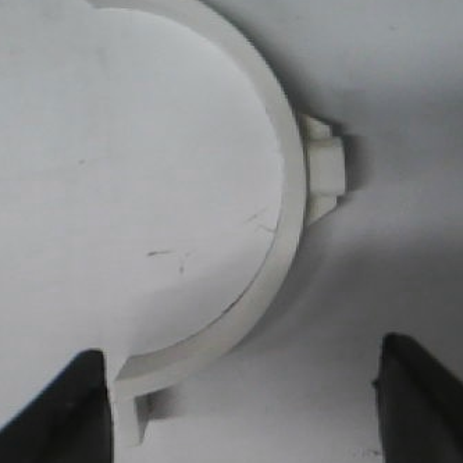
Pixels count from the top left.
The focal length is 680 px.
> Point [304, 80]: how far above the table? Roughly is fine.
0.00m
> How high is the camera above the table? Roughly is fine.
0.22m
